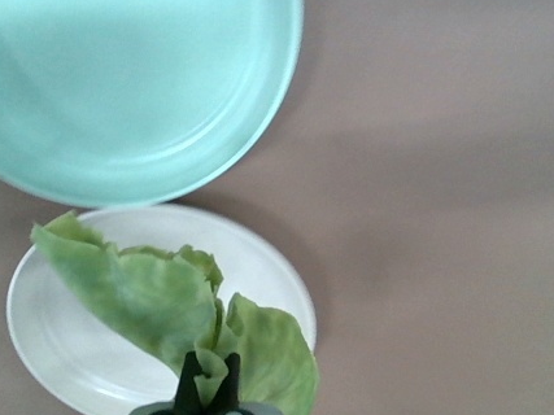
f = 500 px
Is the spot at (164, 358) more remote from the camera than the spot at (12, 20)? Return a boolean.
false
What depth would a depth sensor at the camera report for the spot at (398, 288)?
13.4 inches
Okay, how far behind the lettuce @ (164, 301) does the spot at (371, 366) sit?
8.6 inches
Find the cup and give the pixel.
cup not found
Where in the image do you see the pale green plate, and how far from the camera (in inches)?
(87, 35), 9.6 inches
